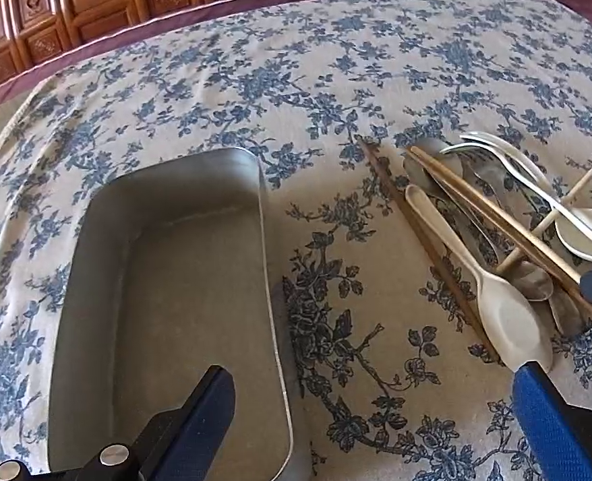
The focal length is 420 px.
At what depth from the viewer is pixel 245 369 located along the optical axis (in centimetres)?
22.3

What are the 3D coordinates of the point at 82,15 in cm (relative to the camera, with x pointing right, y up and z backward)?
(-75.5, 74.5, -111.6)

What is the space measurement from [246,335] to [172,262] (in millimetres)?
83

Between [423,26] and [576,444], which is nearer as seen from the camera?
[576,444]

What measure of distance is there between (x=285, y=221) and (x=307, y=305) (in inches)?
2.79

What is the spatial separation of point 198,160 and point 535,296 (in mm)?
233

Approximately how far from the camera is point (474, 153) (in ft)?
1.011

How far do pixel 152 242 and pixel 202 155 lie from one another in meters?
0.076

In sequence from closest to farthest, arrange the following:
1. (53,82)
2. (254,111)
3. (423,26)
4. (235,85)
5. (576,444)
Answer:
(576,444)
(254,111)
(235,85)
(423,26)
(53,82)

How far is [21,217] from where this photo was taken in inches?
14.22

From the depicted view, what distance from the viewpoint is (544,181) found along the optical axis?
253mm

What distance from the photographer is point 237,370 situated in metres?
0.223

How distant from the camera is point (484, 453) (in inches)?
6.61

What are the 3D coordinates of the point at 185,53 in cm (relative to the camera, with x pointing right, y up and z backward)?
(-16.9, 26.7, -54.4)

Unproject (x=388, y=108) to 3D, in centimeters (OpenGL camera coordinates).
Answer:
(8.2, 12.3, -36.6)

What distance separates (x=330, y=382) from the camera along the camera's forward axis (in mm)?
210

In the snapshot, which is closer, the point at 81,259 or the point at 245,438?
the point at 245,438

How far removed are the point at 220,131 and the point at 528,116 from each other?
293 mm

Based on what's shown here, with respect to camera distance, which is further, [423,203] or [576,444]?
[423,203]

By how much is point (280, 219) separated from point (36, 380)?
214 mm

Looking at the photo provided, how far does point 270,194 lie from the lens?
0.312 m

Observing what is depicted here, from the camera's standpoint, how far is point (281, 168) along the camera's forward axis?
330 mm

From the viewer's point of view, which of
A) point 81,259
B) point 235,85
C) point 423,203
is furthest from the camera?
point 235,85
